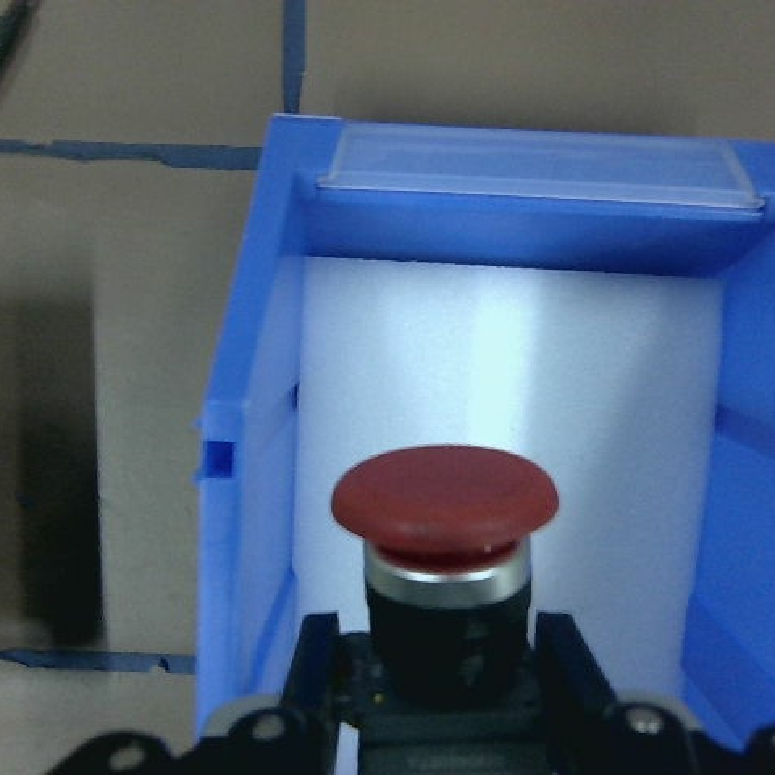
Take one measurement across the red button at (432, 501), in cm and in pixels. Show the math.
Actual size ≈ 4.2 cm
Endpoints: (333, 501), (557, 501)
Apparent size = 557 − 333 = 224 px
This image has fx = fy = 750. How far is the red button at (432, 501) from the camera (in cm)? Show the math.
Depth = focal length × actual size / apparent size = 750 × 4.2 / 224 = 14.1 cm
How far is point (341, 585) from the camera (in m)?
0.32
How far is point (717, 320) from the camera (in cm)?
30.2
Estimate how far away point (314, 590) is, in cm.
32.3
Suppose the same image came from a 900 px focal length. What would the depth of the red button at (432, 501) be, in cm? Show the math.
Depth = focal length × actual size / apparent size = 900 × 4.2 / 224 = 16.9 cm
